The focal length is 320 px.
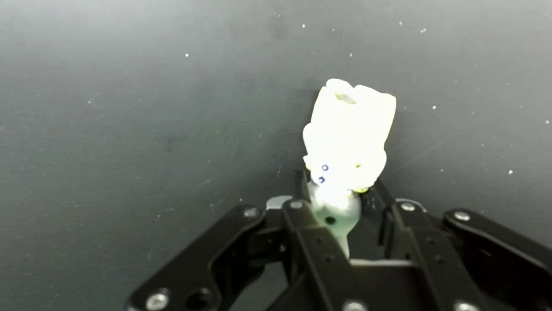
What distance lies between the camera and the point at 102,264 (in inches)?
8.44

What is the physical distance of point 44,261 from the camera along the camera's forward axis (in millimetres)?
218

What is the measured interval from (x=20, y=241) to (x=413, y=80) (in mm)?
271

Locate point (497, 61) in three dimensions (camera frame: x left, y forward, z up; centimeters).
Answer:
(-11.5, 16.5, 5.0)

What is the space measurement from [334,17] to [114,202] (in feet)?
0.567

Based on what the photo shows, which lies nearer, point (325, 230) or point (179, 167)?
point (325, 230)

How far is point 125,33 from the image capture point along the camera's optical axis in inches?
6.99

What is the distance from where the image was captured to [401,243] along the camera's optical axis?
0.111 m

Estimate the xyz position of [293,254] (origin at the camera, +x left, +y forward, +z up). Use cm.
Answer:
(-0.5, 10.5, -3.2)

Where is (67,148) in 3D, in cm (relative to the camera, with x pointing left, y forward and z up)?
(13.1, 19.7, 0.5)

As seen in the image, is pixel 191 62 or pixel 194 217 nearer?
pixel 191 62

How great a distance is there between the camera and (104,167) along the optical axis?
19.8 cm

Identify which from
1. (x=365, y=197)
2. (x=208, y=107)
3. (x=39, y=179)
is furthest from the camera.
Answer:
(x=39, y=179)

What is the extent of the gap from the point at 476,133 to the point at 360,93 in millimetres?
73

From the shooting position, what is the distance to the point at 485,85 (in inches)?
6.64

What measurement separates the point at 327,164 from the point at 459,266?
0.079 m

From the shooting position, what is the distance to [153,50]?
0.585ft

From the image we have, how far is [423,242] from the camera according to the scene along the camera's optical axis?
9.8cm

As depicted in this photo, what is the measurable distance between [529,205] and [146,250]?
0.235 m

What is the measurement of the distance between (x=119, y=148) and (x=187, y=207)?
5.5 cm

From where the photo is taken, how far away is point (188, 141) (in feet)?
0.621

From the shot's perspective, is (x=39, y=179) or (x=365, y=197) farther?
(x=39, y=179)

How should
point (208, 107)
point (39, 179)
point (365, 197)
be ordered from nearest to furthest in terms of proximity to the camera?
1. point (365, 197)
2. point (208, 107)
3. point (39, 179)
